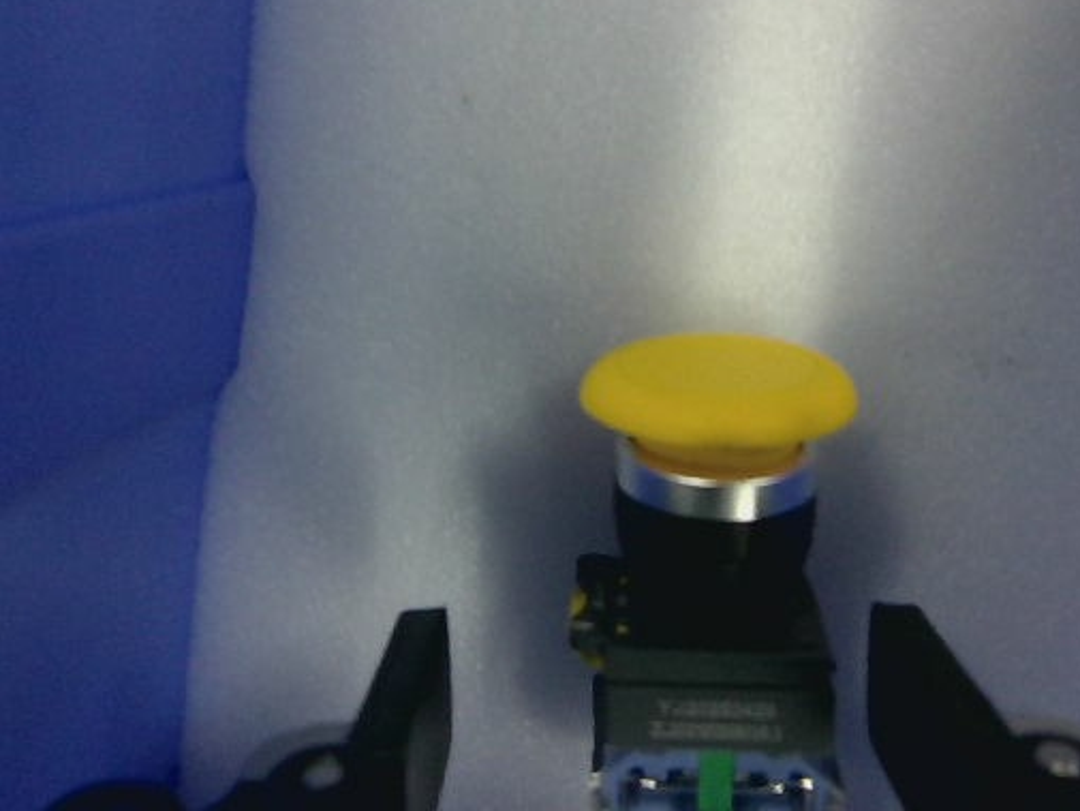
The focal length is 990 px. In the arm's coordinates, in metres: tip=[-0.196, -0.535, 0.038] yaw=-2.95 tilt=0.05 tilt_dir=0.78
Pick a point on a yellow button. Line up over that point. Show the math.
Yellow button: pixel (717, 396)
Spot straight below the gripper: (659, 662)
Offset right in the picture ≈ 0.010 m
Offset up in the picture ≈ 0.043 m
Picture right, in the arm's axes = (cos(yaw), sin(yaw)) = (cos(-2.95), sin(-2.95)) = (-0.982, -0.190)
Picture up, in the arm's axes = (-sin(yaw), cos(yaw)) = (0.190, -0.982)
Move = offset right × picture right + offset up × picture up = 0.010 × (-0.982, -0.190) + 0.043 × (0.190, -0.982) = (-0.002, -0.044) m
New position = tip + move = (-0.196, -0.535) + (-0.002, -0.044) = (-0.198, -0.579) m
Distance to move = √((-0.002)² + (-0.044)²) = 0.044 m
Lined up already (within 0.02 m)? 0.044 ≥ 0.02, so no
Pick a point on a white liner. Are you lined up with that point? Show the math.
White liner: pixel (537, 105)
Spot straight below the gripper: (659, 662)
Offset right in the picture ≈ -0.019 m
Offset up in the picture ≈ 0.089 m
Picture right, in the arm's axes = (cos(yaw), sin(yaw)) = (cos(-2.95), sin(-2.95)) = (-0.982, -0.190)
Picture up, in the arm's axes = (-sin(yaw), cos(yaw)) = (0.190, -0.982)
Move = offset right × picture right + offset up × picture up = -0.019 × (-0.982, -0.190) + 0.089 × (0.190, -0.982) = (0.036, -0.084) m
New position = tip + move = (-0.196, -0.535) + (0.036, -0.084) = (-0.160, -0.619) m
Distance to move = √(0.036² + (-0.084)²) = 0.091 m
Lined up (within 0.02 m)? 0.091 ≥ 0.02, so no
